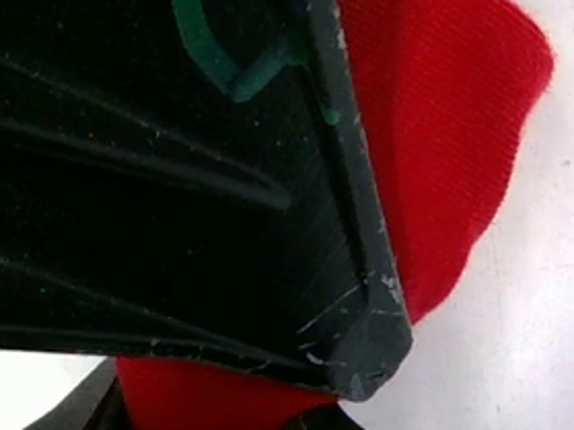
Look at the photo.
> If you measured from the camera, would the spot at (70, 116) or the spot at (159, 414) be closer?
the spot at (70, 116)
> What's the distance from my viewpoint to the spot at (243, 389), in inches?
4.0 inches
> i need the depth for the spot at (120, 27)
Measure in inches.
2.9 inches
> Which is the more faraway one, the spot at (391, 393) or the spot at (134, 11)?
the spot at (391, 393)
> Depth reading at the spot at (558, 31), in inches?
6.0 inches
